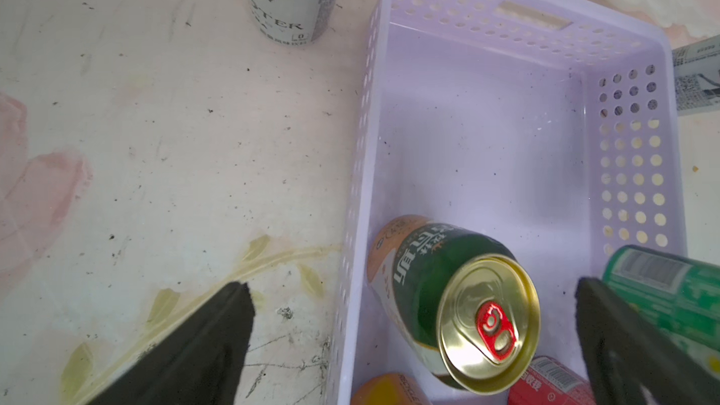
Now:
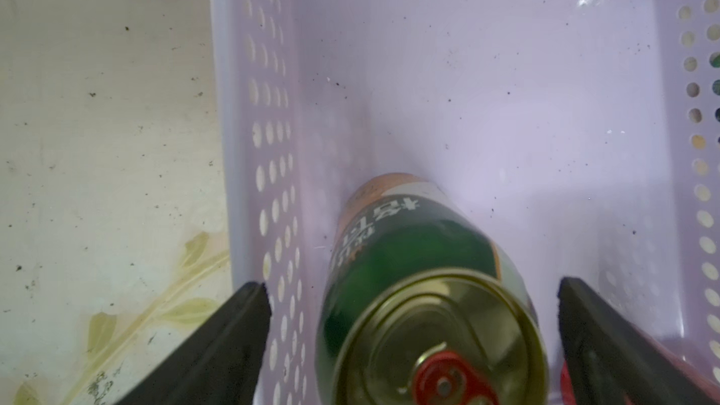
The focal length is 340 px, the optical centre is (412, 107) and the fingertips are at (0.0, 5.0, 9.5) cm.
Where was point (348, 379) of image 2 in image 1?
[447, 307]
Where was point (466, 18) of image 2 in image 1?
[474, 117]
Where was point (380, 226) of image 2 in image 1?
[450, 233]
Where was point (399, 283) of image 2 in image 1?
[477, 257]
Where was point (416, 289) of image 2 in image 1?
[482, 263]
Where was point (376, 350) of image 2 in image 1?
[459, 294]
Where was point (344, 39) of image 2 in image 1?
[395, 112]
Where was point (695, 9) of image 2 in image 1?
[610, 144]
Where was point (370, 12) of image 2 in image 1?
[415, 98]
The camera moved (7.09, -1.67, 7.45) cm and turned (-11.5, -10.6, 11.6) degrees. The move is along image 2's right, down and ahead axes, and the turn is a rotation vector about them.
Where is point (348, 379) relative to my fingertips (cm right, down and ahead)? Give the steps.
Same point in image 1: (447, 307)
Lens distortion: small
With the camera's turn undone = (447, 307) rotated by (11.5, 10.6, -11.6) degrees = (538, 214)
Disparity in x = 538 - 348 = 190 px
Pixels from centre = 538 - 412 = 126 px
Depth = (focal length × move right - pixels from centre × move ahead) / disparity = (340 × 7.09 - 126 × 7.45) / 190 = (2410.6 - 938.7) / 190 = 1471.9 / 190 = 7.7 cm
Right of the camera ≈ -1.5 cm
Down from the camera ≈ 5.8 cm
Offset = (right, down, depth) - fingertips = (-1.5, 5.8, 7.7) - (0.0, 5.0, 9.5) = (-1.5, 0.8, -1.8) cm
If I closed now, would that point be between the fingertips? yes
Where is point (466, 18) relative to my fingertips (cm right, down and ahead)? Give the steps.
Same point in image 1: (474, 117)
Lens distortion: small
With the camera's turn undone = (474, 117) rotated by (11.5, 10.6, -11.6) degrees = (537, 27)
Disparity in x = 537 - 466 = 71 px
Pixels from centre = 537 - 412 = 125 px
Depth = (focal length × move right - pixels from centre × move ahead) / disparity = (340 × 7.09 - 125 × 7.45) / 71 = (2410.6 - 931.25) / 71 = 1479.35 / 71 = 20.8 cm
Right of the camera ≈ 3.3 cm
Down from the camera ≈ -5.1 cm
Offset = (right, down, depth) - fingertips = (3.3, -5.1, 20.8) - (0.0, 5.0, 9.5) = (3.3, -10.1, 11.3) cm
If I closed now, would that point be between the fingertips? no
